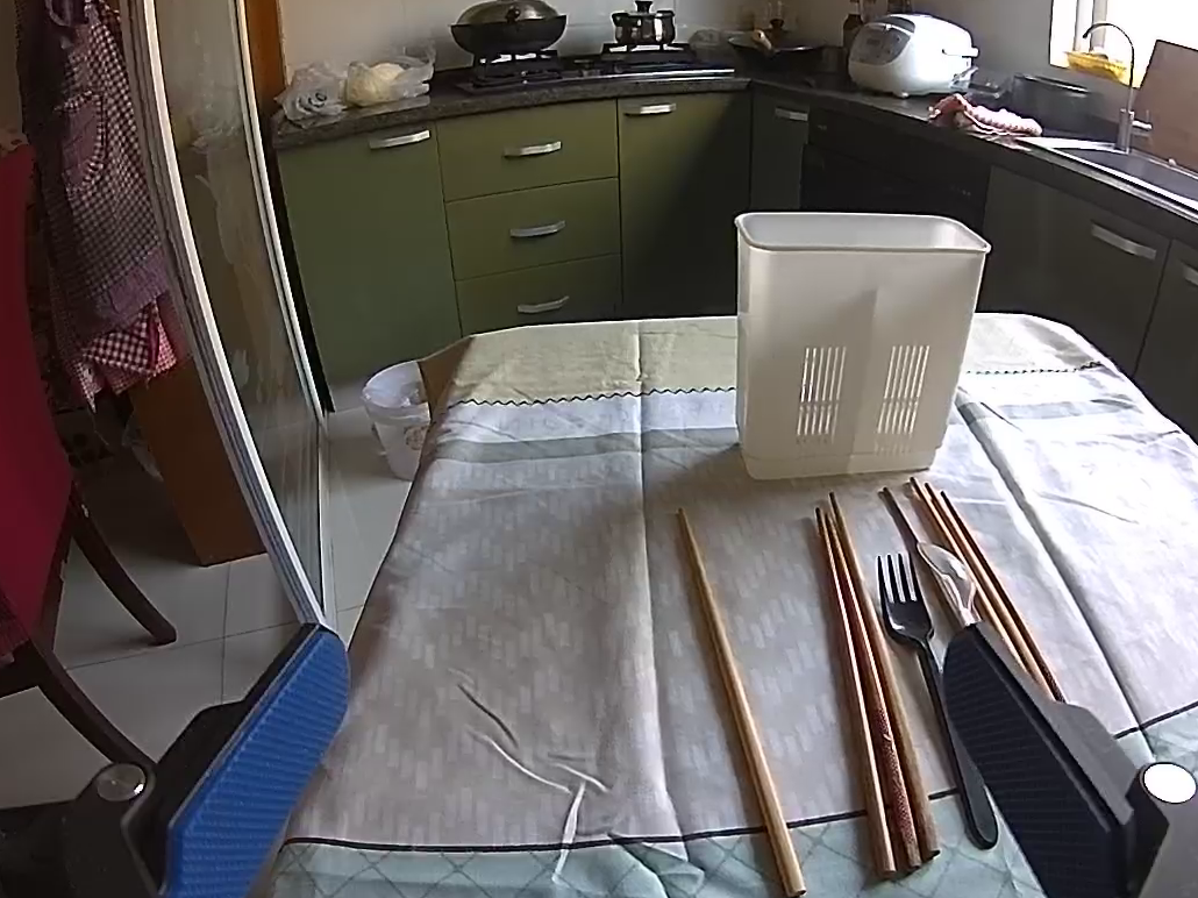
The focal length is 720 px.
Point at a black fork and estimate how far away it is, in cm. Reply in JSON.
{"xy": [925, 672], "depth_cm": 32.0}
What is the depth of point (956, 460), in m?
0.465
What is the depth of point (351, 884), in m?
0.233
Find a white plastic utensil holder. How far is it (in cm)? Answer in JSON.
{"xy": [861, 347], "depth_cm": 39.9}
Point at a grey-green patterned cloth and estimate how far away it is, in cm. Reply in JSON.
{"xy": [535, 603], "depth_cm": 37.3}
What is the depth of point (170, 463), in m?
1.234
